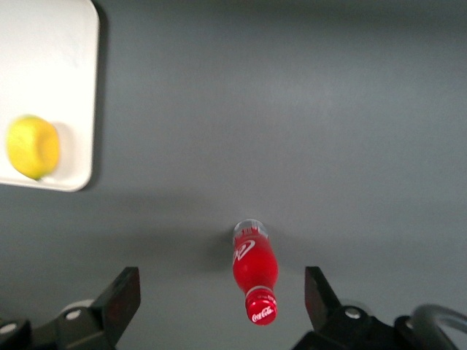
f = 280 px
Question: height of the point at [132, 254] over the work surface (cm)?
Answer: 0.0 centimeters.

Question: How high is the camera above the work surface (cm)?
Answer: 40.8 centimeters.

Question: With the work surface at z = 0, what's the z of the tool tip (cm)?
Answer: 26.2 centimeters.

